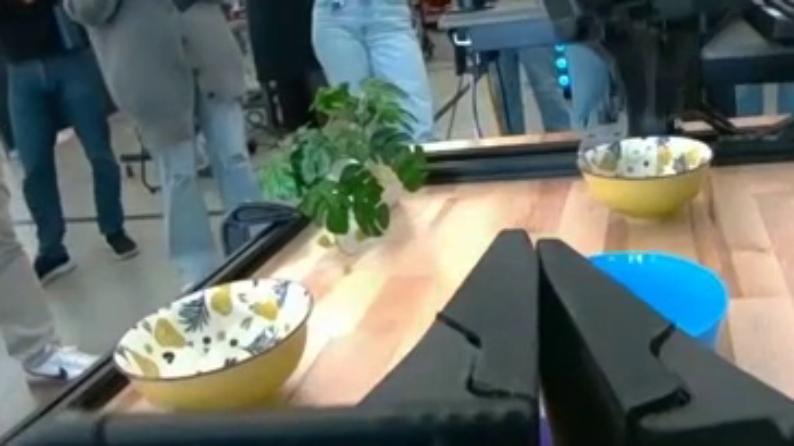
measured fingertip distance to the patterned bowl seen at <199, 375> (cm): 37
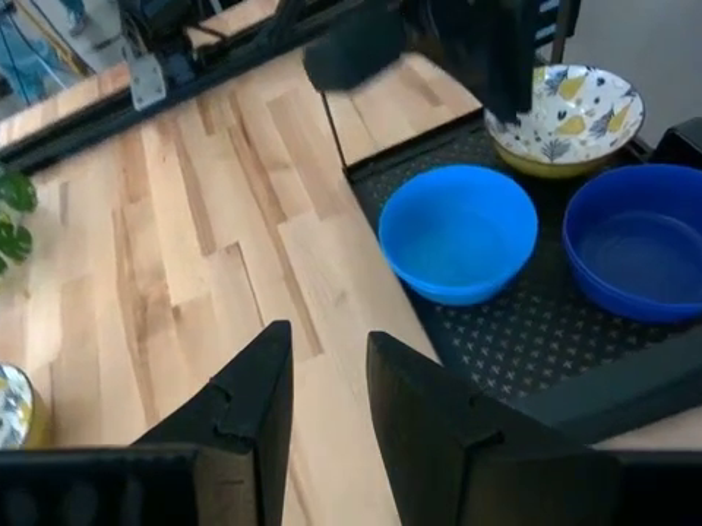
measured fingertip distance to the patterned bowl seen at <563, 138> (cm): 43
